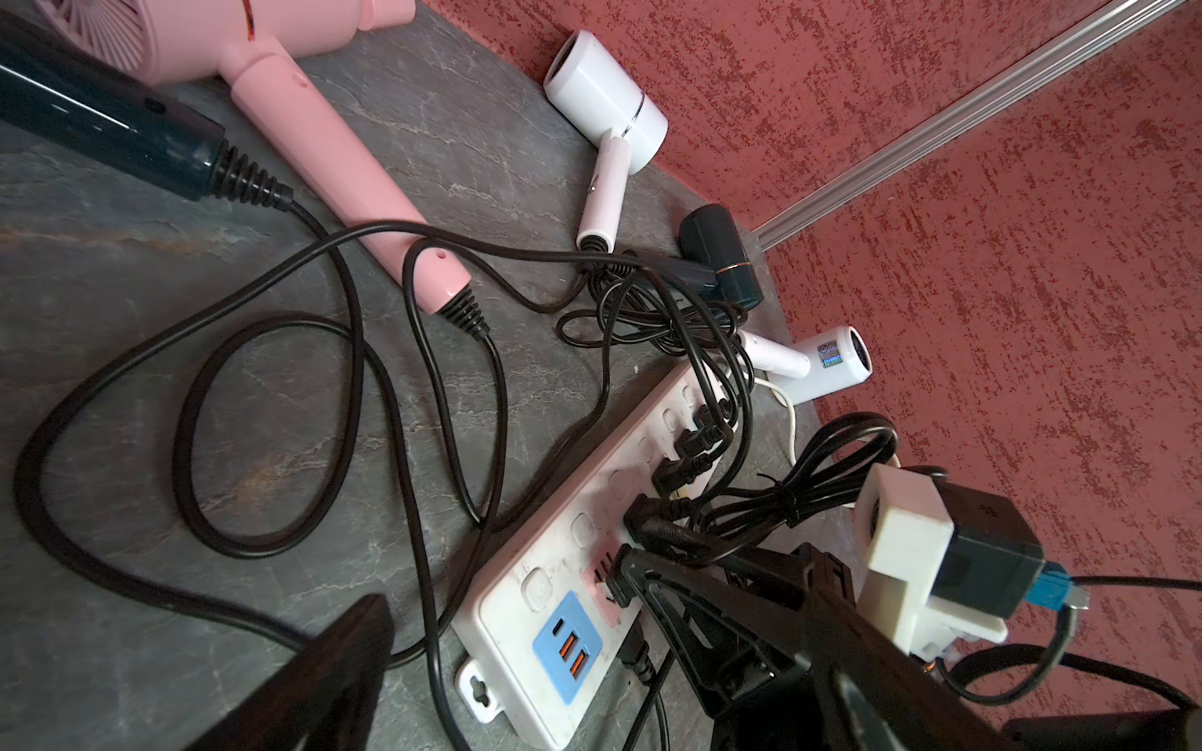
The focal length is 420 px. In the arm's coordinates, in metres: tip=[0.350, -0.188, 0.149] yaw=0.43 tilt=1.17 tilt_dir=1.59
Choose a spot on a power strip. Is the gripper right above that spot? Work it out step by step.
Power strip: at (540, 624)
Going straight down, the gripper lands at: (376, 625)
Gap right in the image ~ 0.064 m
Gap up in the image ~ 0.001 m
Image right, in the arm's axes = (cos(yaw), sin(yaw)) = (cos(0.43), sin(0.43)) = (0.909, 0.417)
Image up, in the arm's axes = (-sin(yaw), cos(yaw)) = (-0.417, 0.909)
Move = gap right * image right + gap up * image up = 0.064 * (0.909, 0.417) + 0.001 * (-0.417, 0.909) = (0.058, 0.028) m
New position = tip + move = (0.350, -0.188) + (0.058, 0.028) = (0.408, -0.160) m
Distance to move = sqrt(0.058**2 + 0.028**2) = 0.064 m
Lined up (within 0.02 m)? 0.064 >= 0.02, so no
